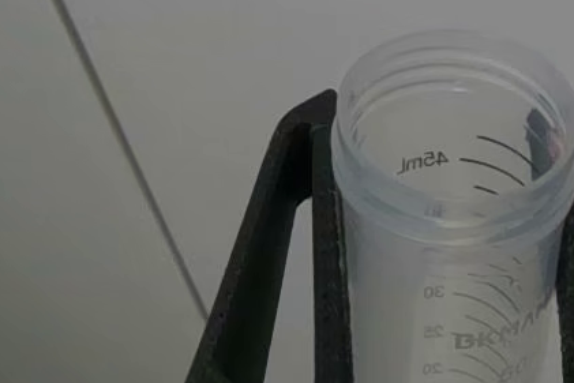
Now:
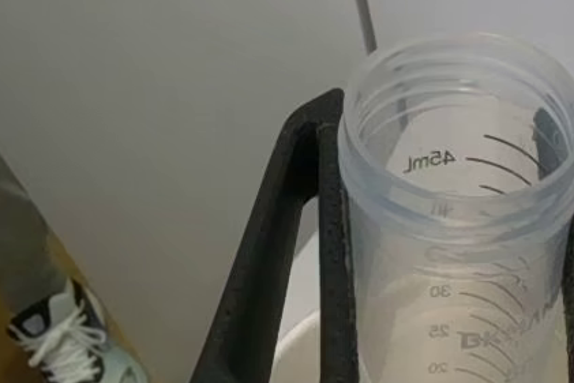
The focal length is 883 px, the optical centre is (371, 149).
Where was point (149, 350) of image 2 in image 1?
out of view
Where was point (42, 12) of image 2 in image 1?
out of view
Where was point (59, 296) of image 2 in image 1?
out of view
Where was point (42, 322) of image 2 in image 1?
out of view
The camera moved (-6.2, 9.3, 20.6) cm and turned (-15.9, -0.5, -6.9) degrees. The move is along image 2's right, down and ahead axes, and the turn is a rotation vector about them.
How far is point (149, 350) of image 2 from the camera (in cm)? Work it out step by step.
Same point in image 1: out of view, so can't triangulate
Depth ≈ 104.3 cm
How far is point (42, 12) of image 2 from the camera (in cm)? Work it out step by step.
Same point in image 1: out of view, so can't triangulate
Depth ≈ 54.3 cm
